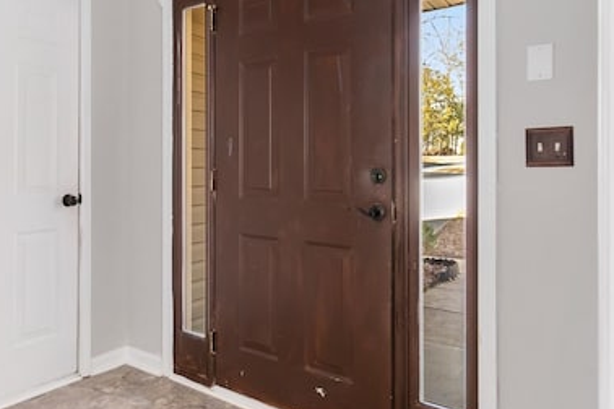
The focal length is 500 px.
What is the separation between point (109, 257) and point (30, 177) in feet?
2.16

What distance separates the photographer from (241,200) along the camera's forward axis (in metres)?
2.37

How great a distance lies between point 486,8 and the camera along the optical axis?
1751 mm

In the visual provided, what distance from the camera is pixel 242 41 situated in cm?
231

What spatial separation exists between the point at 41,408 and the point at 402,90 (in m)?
2.14

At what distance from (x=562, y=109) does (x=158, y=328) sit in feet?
7.12

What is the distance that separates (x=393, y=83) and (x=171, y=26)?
131cm

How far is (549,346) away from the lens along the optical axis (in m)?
1.75

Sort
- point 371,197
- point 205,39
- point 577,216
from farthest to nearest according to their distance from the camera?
point 205,39 > point 371,197 > point 577,216

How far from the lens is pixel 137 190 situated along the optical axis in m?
2.78

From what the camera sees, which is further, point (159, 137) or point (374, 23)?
point (159, 137)

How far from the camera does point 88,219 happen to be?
262 cm

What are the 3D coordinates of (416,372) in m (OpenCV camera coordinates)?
(0.39, 0.62, 1.98)

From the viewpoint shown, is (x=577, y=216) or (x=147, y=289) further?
(x=147, y=289)

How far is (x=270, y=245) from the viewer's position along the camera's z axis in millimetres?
2308

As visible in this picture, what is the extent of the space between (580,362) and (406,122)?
3.10 ft

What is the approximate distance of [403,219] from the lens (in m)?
1.96

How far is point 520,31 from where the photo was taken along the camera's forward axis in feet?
5.67

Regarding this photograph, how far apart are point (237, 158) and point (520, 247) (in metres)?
1.24

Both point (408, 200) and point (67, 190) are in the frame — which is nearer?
point (408, 200)

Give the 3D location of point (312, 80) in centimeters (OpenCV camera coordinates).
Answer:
(2, -53, 213)

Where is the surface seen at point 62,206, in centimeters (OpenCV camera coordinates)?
(-129, 1, 250)

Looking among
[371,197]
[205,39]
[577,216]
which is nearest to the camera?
[577,216]
